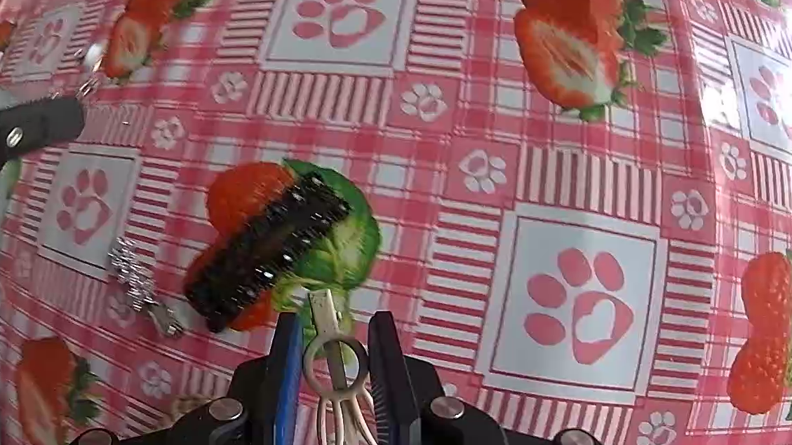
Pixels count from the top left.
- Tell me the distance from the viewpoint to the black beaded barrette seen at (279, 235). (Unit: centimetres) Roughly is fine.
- roughly 18 cm
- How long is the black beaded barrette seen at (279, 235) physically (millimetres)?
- roughly 78 mm
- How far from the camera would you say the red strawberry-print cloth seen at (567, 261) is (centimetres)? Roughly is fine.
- roughly 15 cm
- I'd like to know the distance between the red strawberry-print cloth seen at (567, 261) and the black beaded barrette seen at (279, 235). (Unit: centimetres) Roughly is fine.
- roughly 12 cm
